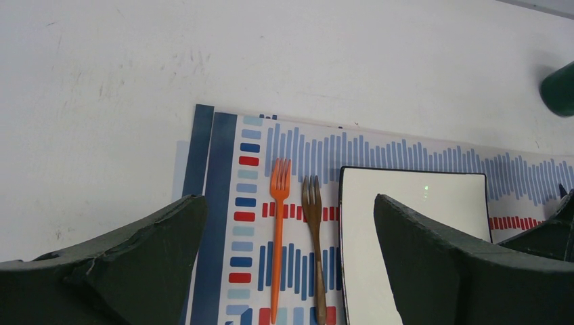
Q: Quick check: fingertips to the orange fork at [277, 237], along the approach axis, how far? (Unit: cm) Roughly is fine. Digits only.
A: 7
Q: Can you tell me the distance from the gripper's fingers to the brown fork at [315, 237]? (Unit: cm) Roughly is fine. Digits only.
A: 21
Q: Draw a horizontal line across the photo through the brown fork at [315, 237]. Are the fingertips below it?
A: no
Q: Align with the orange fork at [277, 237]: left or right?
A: left
